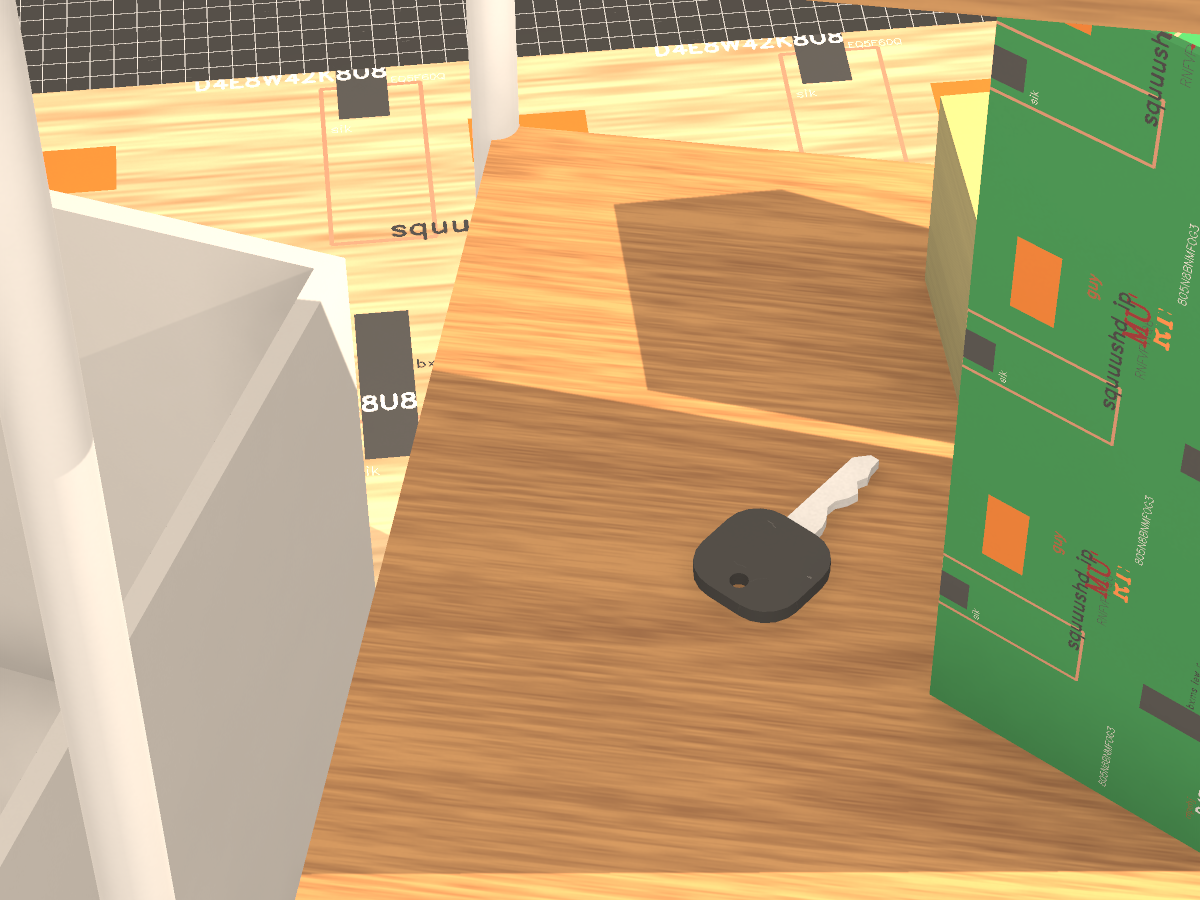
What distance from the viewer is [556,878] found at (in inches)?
24.75

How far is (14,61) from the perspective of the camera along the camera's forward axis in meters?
0.38

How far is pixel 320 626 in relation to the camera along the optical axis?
3.095 feet

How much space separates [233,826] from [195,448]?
11.6 cm

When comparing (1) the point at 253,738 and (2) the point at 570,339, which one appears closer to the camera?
(2) the point at 570,339

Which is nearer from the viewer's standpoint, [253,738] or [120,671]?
[120,671]

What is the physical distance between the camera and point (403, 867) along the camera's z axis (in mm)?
631

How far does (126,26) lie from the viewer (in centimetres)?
245.1

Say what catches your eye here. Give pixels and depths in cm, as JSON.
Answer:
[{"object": "key", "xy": [776, 551], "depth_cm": 68.0}]

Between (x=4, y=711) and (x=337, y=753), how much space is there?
17.08 inches

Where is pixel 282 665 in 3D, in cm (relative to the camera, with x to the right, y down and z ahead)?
(-8.8, 6.0, 91.8)

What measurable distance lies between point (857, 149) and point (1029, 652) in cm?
63.6

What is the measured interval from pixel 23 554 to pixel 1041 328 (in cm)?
52.4

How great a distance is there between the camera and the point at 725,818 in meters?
0.64

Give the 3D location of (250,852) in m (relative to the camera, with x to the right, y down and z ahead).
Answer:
(-0.098, 0.113, 0.929)

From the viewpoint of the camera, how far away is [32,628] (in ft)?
3.45

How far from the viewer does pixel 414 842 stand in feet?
2.08
